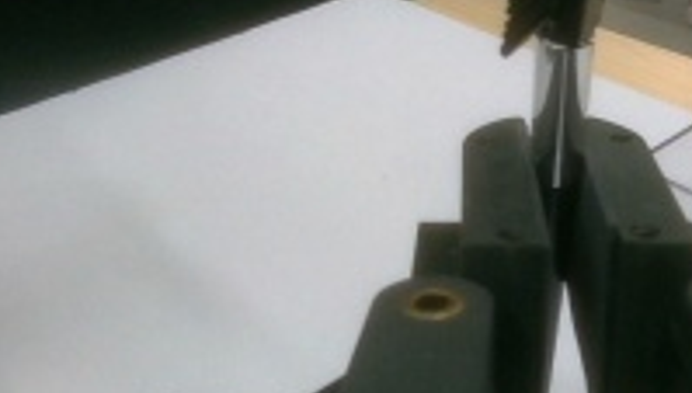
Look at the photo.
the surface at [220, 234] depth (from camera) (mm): 384
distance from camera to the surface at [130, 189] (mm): 428
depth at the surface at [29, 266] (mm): 387
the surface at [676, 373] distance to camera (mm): 76
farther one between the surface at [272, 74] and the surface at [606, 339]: surface at [272, 74]
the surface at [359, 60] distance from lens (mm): 520
